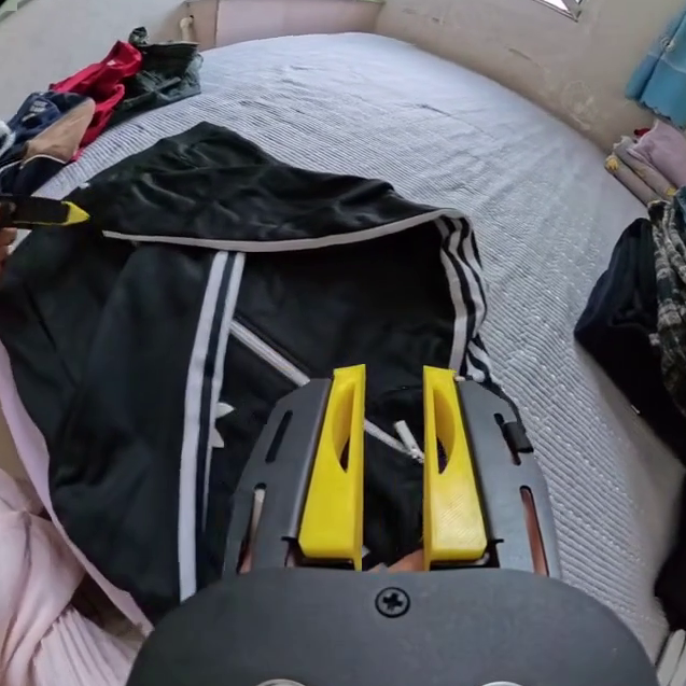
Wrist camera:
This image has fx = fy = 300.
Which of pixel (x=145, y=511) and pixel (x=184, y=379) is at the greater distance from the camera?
Pixel (x=184, y=379)

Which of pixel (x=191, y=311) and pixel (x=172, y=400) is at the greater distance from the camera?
Pixel (x=191, y=311)

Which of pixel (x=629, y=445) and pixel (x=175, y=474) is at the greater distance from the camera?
Pixel (x=629, y=445)

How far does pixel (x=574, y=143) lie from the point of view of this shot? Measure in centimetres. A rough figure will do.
90cm

